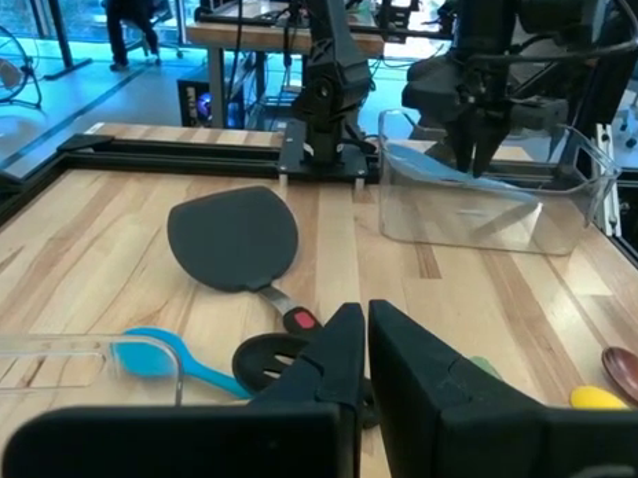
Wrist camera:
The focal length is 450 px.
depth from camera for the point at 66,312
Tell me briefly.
Roughly 0.40 meters.
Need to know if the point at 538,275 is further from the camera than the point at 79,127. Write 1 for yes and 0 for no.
0
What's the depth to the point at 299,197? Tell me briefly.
I'd say 0.60 meters.
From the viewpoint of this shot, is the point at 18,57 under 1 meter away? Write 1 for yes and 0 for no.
0
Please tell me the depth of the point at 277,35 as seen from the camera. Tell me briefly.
The depth is 1.67 meters.
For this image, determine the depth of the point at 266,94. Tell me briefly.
Somewhere near 2.88 meters.
